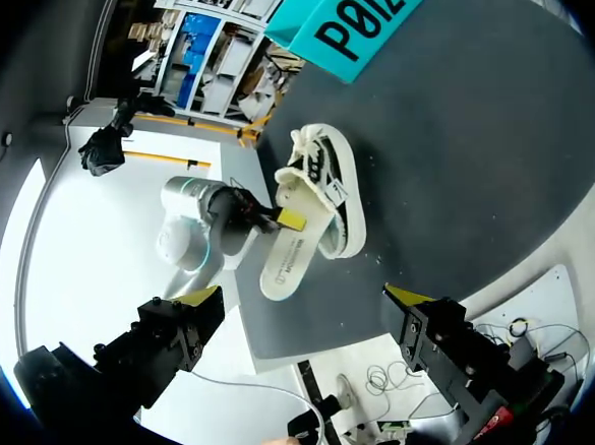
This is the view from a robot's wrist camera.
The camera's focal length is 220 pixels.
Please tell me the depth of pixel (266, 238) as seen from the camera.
It's about 23.9 inches away.
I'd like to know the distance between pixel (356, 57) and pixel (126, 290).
I'd say 72.2 inches.
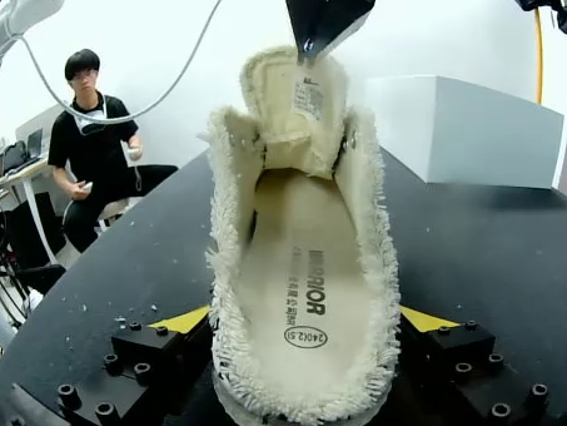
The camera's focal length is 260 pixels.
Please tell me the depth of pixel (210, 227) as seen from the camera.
It's about 9.1 inches away.
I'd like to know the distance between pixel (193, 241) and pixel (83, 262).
I'd say 4.4 inches.
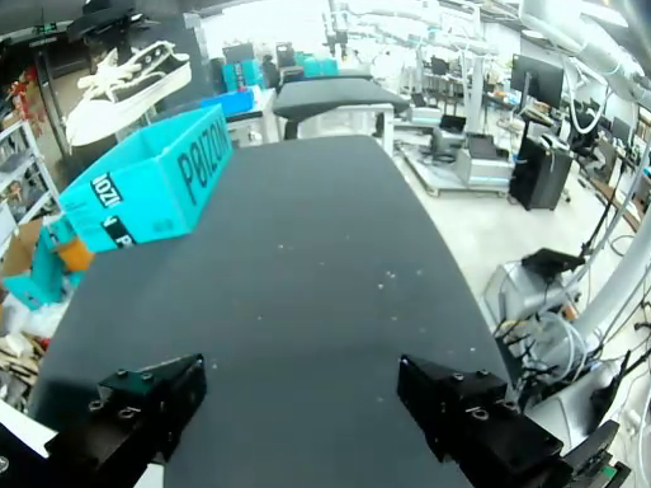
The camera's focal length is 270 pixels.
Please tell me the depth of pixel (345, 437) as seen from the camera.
It's about 7.7 inches away.
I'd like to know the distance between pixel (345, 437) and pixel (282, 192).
I'd say 17.2 inches.
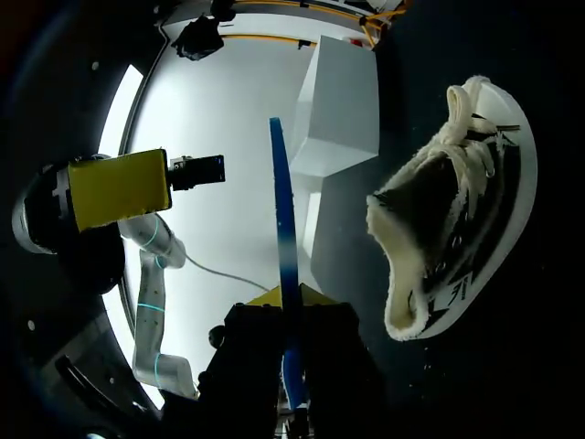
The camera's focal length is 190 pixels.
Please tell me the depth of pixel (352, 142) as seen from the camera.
It's about 12.7 inches away.
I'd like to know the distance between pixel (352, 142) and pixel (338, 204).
I'd say 8.9 inches.
